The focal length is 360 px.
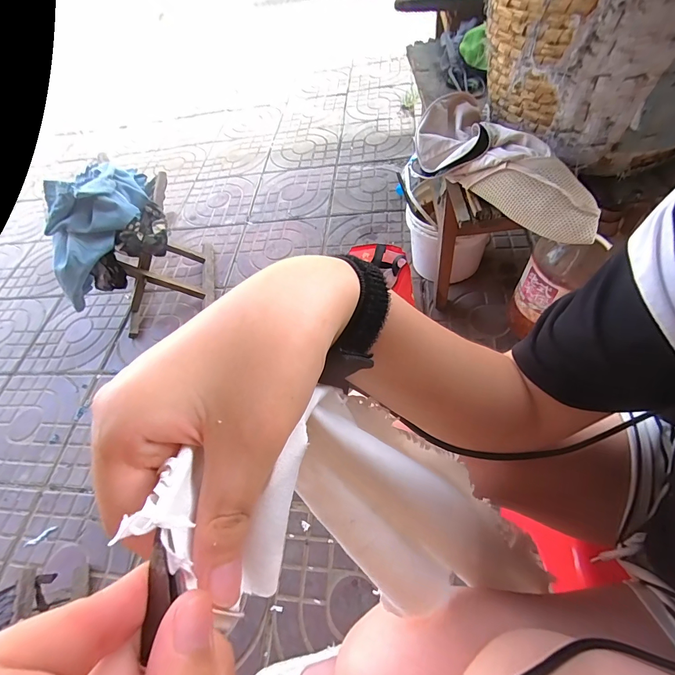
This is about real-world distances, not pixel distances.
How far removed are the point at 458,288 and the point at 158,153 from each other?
1.603 meters

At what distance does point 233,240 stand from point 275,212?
215mm

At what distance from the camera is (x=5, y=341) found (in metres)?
1.117

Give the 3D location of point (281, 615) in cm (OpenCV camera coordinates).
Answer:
(-10.6, 52.8, 68.0)

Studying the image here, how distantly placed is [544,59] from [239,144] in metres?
1.648

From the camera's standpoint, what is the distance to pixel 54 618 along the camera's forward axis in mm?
87

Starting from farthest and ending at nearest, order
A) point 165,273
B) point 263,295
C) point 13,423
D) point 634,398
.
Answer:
point 165,273, point 13,423, point 634,398, point 263,295

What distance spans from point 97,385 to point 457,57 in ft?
4.111

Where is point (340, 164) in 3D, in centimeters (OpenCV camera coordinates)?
(1.4, -78.5, 162.1)

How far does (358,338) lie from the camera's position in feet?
0.534

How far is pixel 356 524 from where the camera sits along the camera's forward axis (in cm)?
20.8

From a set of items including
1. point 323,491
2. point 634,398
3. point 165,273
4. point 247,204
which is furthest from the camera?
point 247,204

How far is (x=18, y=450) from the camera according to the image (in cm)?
92.2

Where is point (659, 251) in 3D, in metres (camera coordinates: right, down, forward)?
(0.187, -0.050, 0.208)

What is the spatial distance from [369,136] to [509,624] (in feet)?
6.536

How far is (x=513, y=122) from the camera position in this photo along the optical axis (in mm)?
542

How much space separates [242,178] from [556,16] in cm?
136.3

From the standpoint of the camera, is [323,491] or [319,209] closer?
[323,491]

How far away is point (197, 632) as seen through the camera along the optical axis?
0.099 metres

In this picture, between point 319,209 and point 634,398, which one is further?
point 319,209

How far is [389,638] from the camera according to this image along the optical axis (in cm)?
26.2

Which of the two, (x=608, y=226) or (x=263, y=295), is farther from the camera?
(x=608, y=226)

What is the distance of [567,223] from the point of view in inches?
18.66
